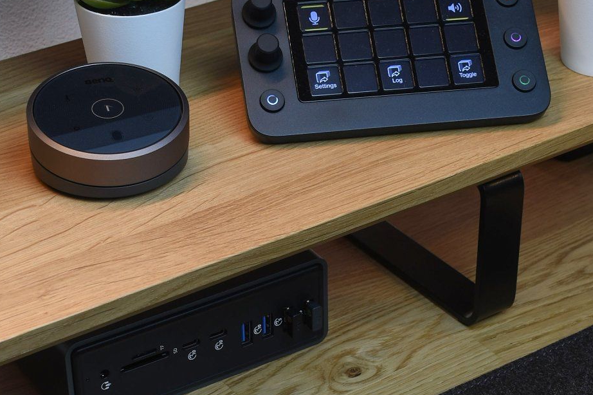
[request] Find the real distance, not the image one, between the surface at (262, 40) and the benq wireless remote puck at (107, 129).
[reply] 9.8 centimeters.
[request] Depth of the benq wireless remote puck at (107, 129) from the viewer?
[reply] 90.6 centimeters.
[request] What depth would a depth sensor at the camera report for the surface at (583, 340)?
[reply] 98.1 centimeters.
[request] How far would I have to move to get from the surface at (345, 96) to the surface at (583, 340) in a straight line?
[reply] 16.8 centimeters.
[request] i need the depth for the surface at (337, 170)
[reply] 93.9 centimeters.
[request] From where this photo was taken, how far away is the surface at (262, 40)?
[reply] 96.0 centimeters.
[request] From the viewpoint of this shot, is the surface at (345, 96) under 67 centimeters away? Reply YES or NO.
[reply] NO.
